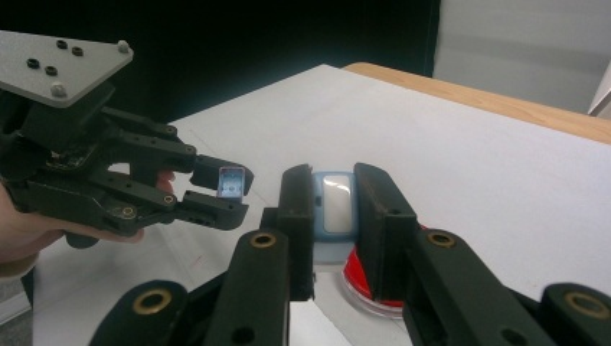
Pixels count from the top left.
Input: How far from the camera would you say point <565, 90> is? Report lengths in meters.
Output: The camera is 1.319 m from point <565, 90>.
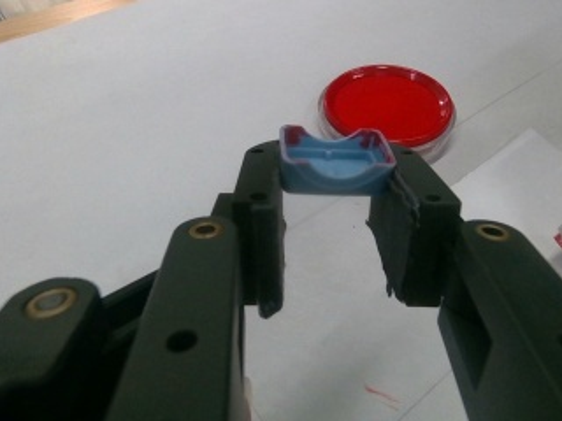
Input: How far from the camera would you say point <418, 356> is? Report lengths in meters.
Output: The camera is 0.147 m from point <418, 356>.
